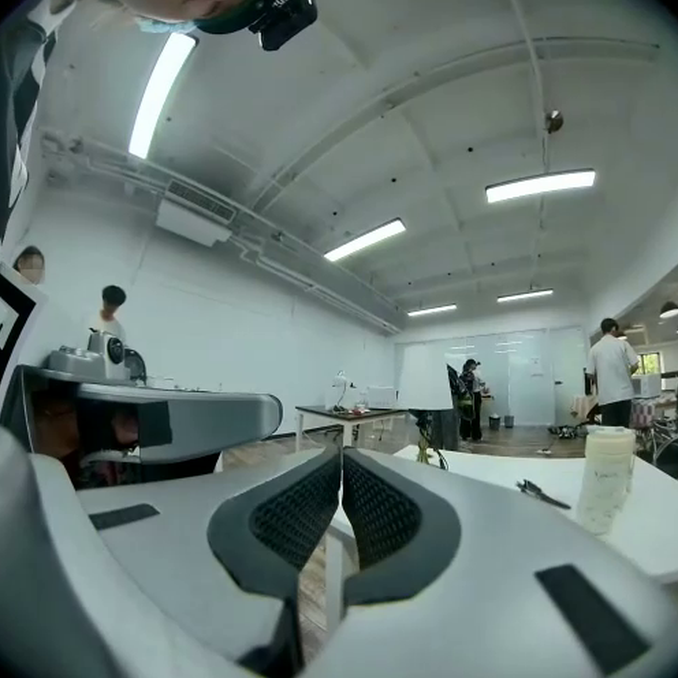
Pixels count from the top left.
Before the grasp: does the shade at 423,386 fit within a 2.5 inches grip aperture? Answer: nope
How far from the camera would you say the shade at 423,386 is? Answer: Maybe 48.2 centimetres.
